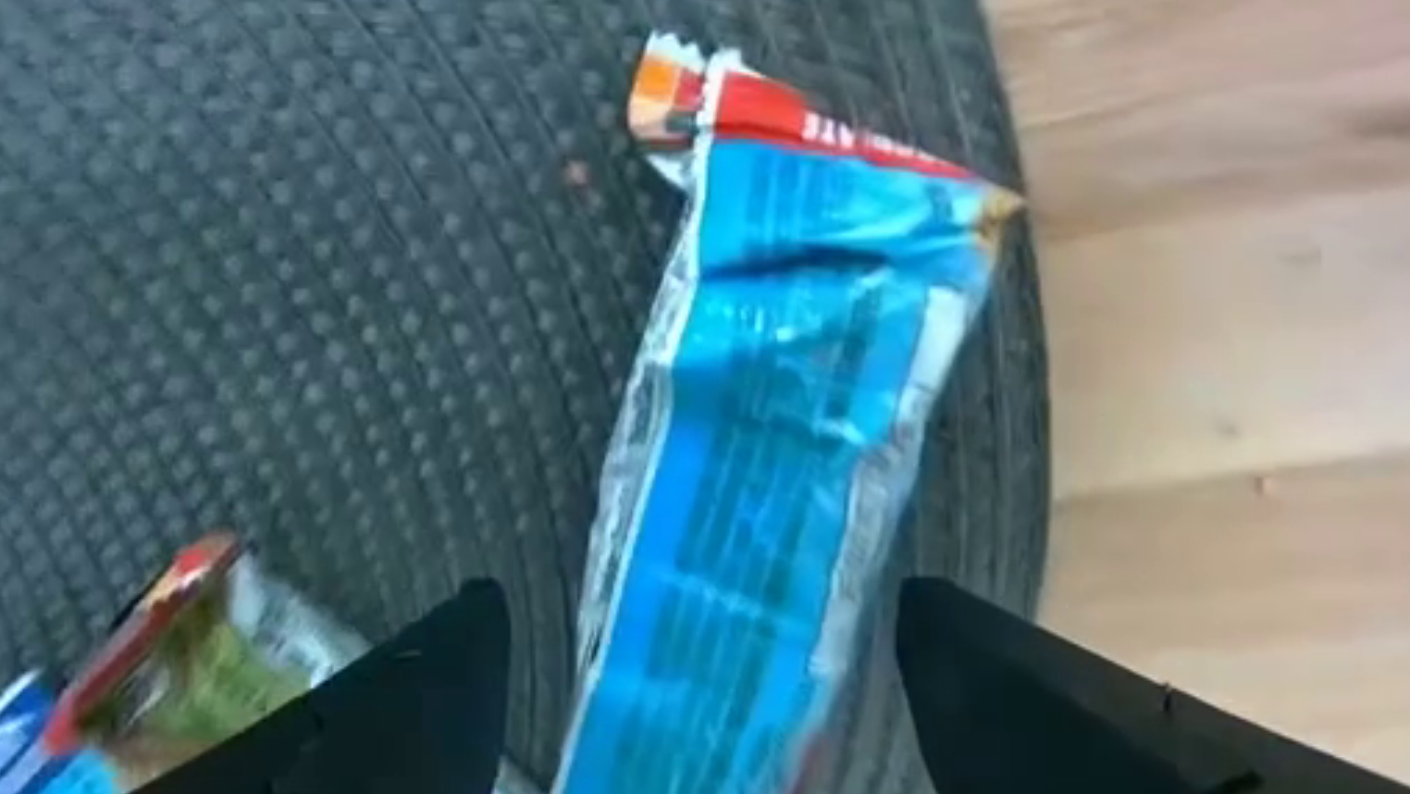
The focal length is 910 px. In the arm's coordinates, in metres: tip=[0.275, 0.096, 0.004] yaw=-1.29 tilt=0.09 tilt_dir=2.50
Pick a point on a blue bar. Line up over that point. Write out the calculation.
Blue bar: pixel (797, 559)
Where the gripper would land: (727, 631)
Error right in the image: about 0.008 m
Error up in the image: about 0.012 m
Image right, in the arm's axes = (cos(yaw), sin(yaw)) = (cos(-1.29), sin(-1.29)) = (0.277, -0.961)
Image up, in the arm's axes = (-sin(yaw), cos(yaw)) = (0.961, 0.277)
Move = error right * image right + error up * image up = 0.008 * (0.277, -0.961) + 0.012 * (0.961, 0.277) = (0.014, -0.004) m
New position = tip + move = (0.275, 0.096) + (0.014, -0.004) = (0.289, 0.092) m
Distance to move = sqrt(0.014^2 + (-0.004)^2) = 0.015 m
Already lined up (within 0.02 m)? 0.015 < 0.02, so yes
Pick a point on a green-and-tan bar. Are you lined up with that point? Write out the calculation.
Green-and-tan bar: pixel (212, 703)
Where the gripper would land: (727, 631)
Error right in the image: about -0.065 m
Error up in the image: about -0.013 m
Image right, in the arm's axes = (cos(yaw), sin(yaw)) = (cos(-1.29), sin(-1.29)) = (0.277, -0.961)
Image up, in the arm's axes = (-sin(yaw), cos(yaw)) = (0.961, 0.277)
Move = error right * image right + error up * image up = -0.065 * (0.277, -0.961) + (-0.013) * (0.961, 0.277) = (-0.030, 0.059) m
New position = tip + move = (0.275, 0.096) + (-0.030, 0.059) = (0.245, 0.155) m
Distance to move = sqrt((-0.030)^2 + 0.059^2) = 0.066 m
Lined up (within 0.02 m)? 0.066 >= 0.02, so no
